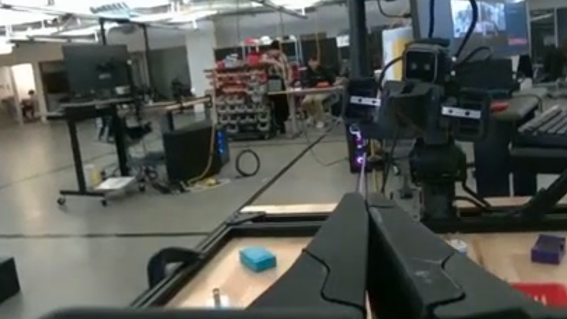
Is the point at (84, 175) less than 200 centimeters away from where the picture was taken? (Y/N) N
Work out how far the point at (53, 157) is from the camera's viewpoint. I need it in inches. approximately 219.0 inches
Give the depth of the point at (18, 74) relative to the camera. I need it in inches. approximately 223.9 inches
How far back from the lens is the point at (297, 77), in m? approximately 5.404 meters
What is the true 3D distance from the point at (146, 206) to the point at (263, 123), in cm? approximately 194.5 centimeters
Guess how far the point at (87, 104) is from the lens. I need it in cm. approximately 377.0 centimeters
